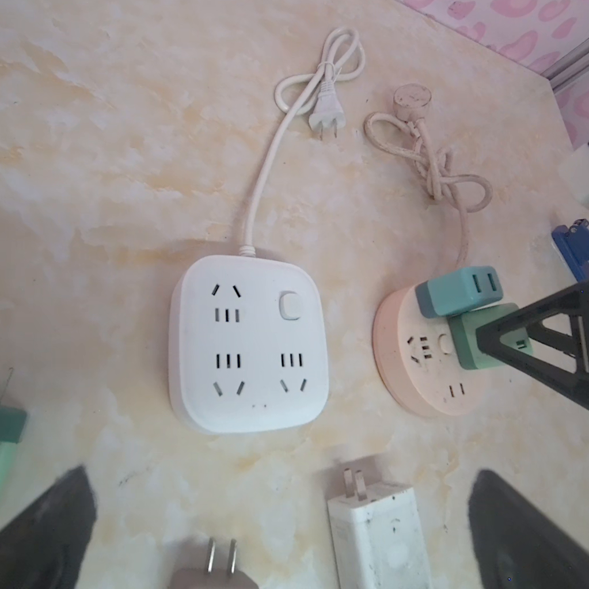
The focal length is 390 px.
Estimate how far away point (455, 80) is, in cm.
50.7
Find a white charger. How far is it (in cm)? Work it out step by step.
Position in the image: (382, 556)
Edges: (334, 548), (422, 535)
Span in pixels = √((422 - 334)² + (548 - 535)²) = 89 px
Real span ≈ 5.7 cm
Distance from the camera = focal length × real span / span in pixels = 390 × 5.7 / 89 = 25.0 cm
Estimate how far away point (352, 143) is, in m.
0.373
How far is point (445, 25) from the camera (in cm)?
58.2
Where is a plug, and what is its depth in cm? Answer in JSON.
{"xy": [328, 115], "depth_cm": 33.6}
